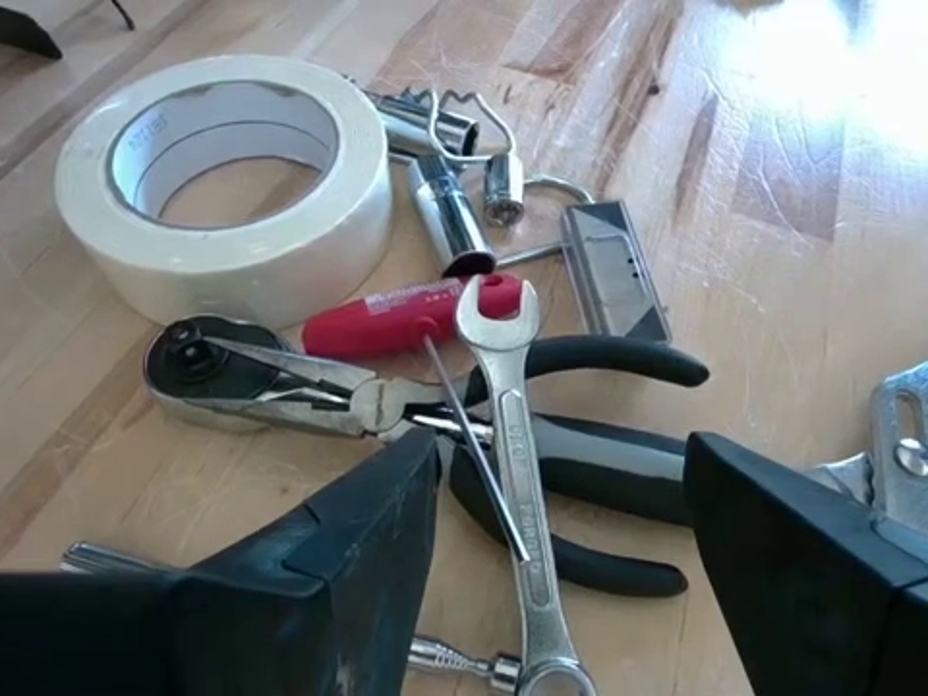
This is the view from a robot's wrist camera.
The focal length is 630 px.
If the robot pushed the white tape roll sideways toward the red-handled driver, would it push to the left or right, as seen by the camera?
right
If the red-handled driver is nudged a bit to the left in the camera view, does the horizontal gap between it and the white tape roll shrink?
yes
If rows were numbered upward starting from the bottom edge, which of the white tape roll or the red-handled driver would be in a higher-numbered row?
the white tape roll
